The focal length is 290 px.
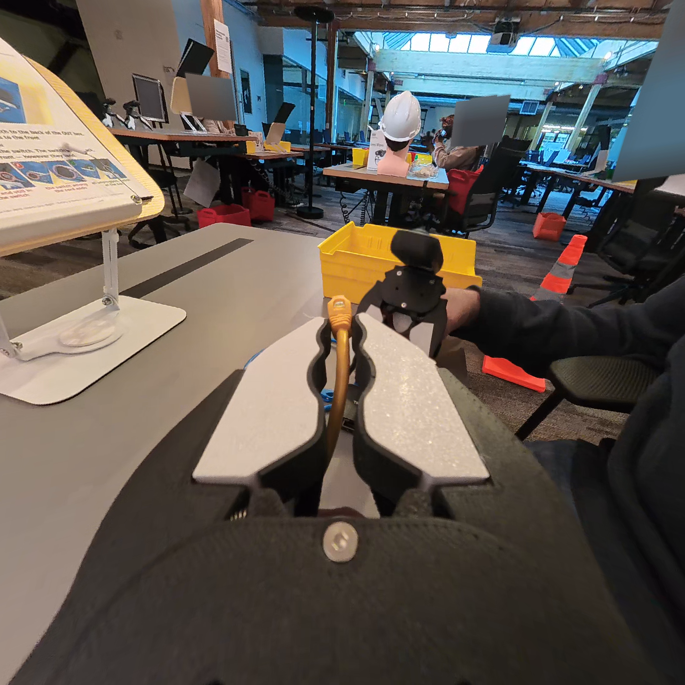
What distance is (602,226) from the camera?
3581 millimetres

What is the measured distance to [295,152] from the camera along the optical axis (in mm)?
3628

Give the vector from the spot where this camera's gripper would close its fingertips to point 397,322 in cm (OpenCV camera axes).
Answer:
(6.9, -1.5, 22.2)

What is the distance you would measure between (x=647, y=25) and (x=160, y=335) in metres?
8.350

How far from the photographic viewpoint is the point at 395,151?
1661 mm

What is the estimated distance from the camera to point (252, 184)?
3.625m

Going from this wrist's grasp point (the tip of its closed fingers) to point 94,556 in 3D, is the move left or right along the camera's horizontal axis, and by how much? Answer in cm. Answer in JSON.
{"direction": "left", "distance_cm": 4.4}

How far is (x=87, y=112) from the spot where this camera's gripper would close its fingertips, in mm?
539

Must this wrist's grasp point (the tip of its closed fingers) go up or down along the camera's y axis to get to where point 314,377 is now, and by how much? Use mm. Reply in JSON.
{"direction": "down", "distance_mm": 22}

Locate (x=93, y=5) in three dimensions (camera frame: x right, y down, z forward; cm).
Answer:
(-421.4, -569.1, 485.9)

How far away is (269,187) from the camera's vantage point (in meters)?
3.546

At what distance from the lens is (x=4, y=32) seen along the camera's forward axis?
4.819m

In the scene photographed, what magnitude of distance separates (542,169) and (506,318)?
234.56 inches

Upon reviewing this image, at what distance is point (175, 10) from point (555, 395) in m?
7.583

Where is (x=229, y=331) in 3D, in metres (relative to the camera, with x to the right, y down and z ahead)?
(-0.181, -0.018, 0.460)

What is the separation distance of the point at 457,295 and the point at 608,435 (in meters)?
1.413

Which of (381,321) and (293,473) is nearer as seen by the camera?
(293,473)

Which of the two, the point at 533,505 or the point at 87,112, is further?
the point at 87,112

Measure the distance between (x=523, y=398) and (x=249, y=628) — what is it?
1651mm

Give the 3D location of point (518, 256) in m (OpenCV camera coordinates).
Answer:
(2.024, -0.984, 3.297)

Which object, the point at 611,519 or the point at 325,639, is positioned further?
the point at 611,519

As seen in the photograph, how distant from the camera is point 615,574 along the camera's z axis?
227mm

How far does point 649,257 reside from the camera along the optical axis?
1.883 meters

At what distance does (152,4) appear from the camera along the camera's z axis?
4.689 meters

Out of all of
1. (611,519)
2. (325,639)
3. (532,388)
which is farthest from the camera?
(532,388)

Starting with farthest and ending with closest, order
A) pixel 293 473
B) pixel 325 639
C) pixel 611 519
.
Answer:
pixel 611 519
pixel 293 473
pixel 325 639

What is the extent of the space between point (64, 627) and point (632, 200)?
3.068 m
